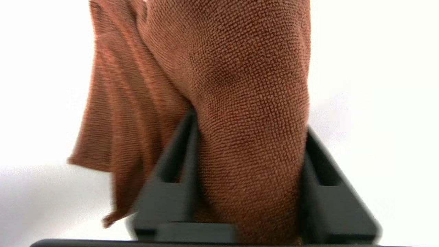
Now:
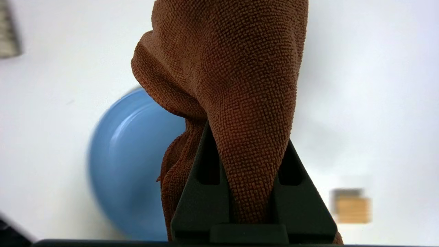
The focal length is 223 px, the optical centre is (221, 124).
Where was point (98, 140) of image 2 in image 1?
out of view
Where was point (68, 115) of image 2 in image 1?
out of view
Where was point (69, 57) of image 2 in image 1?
out of view
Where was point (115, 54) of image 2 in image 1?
out of view
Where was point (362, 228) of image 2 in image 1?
out of view
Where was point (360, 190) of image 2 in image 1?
out of view
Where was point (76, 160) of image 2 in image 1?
out of view
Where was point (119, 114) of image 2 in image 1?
out of view
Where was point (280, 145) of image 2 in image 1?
on the gripper
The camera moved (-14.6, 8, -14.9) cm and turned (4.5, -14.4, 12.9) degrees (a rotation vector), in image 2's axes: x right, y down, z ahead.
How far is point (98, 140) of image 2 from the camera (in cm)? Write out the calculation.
Same point in image 1: out of view, so can't triangulate
Depth by eye ≈ 28.6 cm
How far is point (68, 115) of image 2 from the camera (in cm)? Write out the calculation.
Same point in image 1: out of view, so can't triangulate
Depth by eye ≈ 31.5 cm
